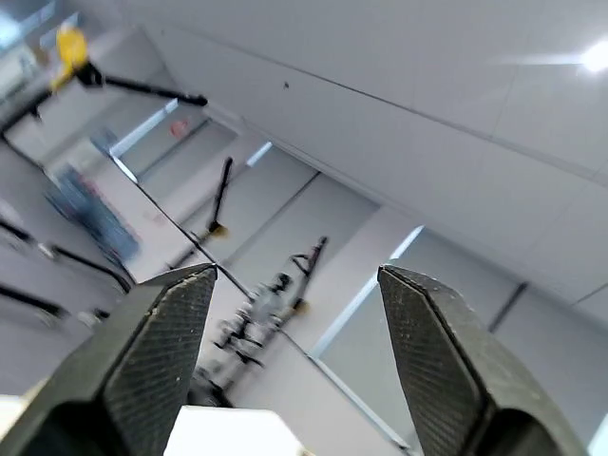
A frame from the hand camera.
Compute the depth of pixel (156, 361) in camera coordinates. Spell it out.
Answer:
Six centimetres
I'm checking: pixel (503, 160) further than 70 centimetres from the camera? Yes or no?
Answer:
Yes
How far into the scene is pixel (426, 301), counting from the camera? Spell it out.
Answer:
Seven centimetres
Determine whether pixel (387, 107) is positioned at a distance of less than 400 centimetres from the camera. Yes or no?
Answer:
Yes
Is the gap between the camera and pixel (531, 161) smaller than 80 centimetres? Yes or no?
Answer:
No
